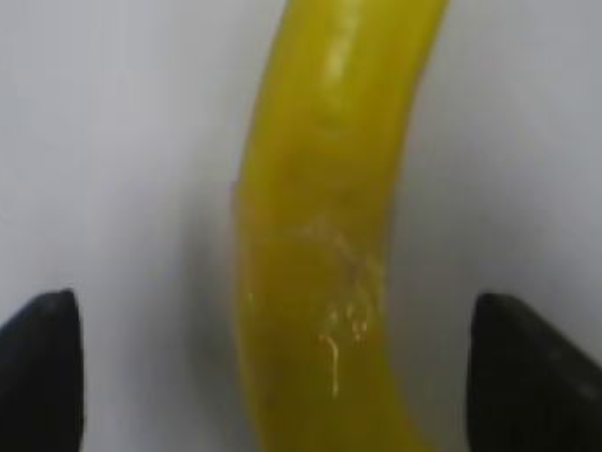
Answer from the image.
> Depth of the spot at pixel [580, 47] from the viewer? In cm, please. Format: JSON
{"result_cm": 21.5}
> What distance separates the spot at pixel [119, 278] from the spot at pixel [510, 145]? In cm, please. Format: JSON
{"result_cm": 10.2}
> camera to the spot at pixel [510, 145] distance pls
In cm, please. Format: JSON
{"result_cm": 21.4}
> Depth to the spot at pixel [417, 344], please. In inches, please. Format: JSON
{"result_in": 8.7}
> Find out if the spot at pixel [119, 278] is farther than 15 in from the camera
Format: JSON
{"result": false}
